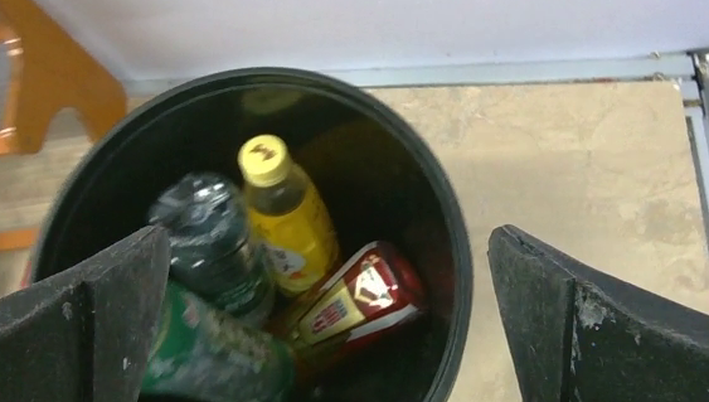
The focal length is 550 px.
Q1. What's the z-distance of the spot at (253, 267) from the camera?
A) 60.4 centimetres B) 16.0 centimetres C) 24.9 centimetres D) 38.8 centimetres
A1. D)

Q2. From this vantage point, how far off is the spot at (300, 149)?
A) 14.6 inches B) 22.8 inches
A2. A)

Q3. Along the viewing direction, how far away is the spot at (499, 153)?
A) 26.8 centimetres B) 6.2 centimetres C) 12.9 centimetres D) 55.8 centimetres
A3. D)

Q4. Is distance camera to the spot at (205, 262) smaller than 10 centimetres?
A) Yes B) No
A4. B)

